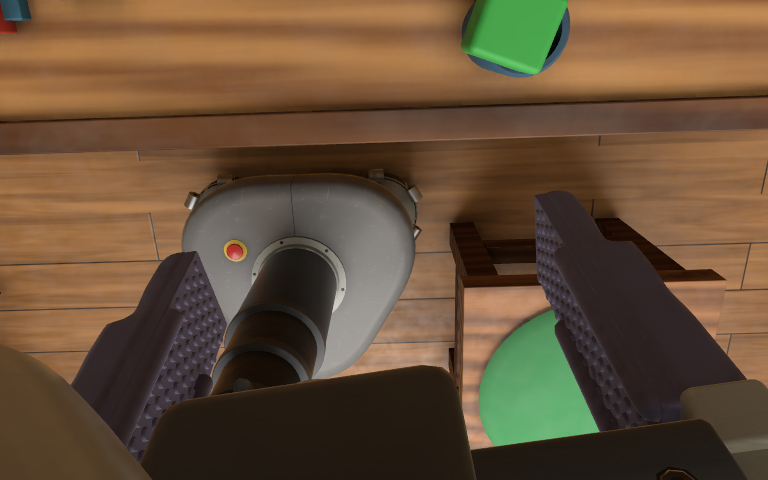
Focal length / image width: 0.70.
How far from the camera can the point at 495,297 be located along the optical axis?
0.96 meters

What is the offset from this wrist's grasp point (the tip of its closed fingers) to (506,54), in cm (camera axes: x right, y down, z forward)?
(8.1, -12.4, 18.4)

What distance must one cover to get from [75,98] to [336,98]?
23.8 centimetres

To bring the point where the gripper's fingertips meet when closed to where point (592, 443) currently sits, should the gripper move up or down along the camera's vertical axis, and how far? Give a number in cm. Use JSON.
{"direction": "down", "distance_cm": 1.9}

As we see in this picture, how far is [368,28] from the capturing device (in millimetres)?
473

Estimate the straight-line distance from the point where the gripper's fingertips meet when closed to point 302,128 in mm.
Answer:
359

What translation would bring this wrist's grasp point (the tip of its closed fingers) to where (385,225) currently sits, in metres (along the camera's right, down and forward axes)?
(0.007, -0.036, 0.927)

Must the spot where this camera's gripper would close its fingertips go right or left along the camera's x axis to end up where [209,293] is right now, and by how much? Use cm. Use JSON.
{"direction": "left", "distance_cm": 4.6}

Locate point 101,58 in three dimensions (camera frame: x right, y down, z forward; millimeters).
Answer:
(-252, -162, 483)

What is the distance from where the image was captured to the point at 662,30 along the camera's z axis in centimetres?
47.2

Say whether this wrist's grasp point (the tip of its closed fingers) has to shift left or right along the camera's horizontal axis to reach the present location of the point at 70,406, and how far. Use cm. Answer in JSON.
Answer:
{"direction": "left", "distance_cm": 1.6}

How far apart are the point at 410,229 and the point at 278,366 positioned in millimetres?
455

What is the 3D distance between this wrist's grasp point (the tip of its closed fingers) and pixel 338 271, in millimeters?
960

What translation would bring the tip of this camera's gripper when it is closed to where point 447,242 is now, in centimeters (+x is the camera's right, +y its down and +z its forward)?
(16.5, 0.0, 121.6)

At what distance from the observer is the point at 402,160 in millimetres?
1302

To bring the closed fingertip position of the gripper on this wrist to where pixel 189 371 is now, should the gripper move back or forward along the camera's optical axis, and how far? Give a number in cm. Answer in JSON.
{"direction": "back", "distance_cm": 2.1}

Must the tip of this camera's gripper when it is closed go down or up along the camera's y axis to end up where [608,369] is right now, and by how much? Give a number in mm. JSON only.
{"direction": "down", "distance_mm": 19}

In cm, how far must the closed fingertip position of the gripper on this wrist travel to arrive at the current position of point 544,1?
25.3

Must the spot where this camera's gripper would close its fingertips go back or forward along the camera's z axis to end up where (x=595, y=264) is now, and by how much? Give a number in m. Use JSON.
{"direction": "back", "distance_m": 0.042}

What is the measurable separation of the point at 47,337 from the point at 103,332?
161.5 cm
